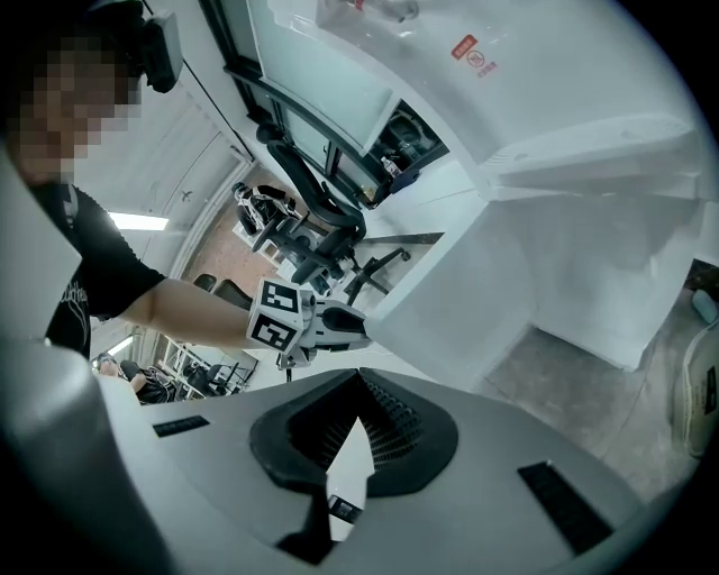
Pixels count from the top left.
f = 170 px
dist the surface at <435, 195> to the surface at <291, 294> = 76 cm
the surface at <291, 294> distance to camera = 24 cm
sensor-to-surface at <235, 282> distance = 288 cm
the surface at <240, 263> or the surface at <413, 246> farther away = The surface at <240, 263>
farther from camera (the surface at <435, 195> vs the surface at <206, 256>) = The surface at <206, 256>
